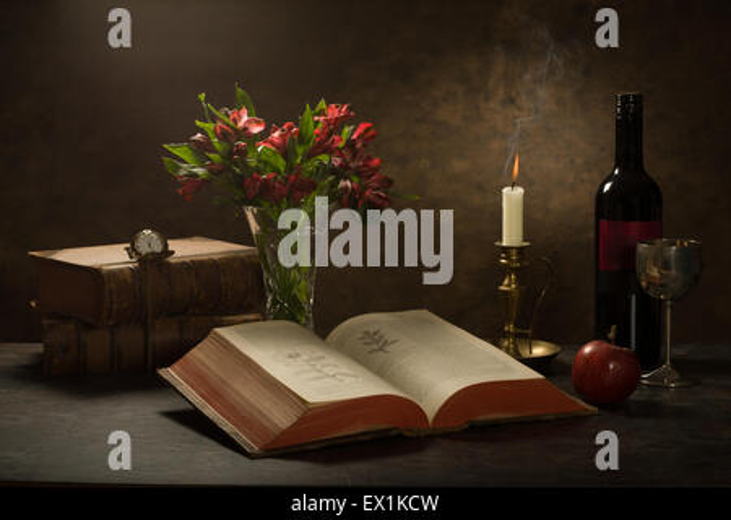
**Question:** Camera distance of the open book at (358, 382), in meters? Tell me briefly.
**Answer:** 1.45 metres.

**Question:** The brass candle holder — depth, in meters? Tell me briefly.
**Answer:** About 1.74 metres from the camera.

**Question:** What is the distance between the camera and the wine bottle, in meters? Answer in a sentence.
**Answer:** The wine bottle sits about 1.66 metres away.

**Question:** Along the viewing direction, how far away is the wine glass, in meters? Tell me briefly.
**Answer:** Maybe 1.61 metres.

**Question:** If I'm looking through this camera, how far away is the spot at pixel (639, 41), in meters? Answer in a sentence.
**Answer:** The depth is 1.83 metres.

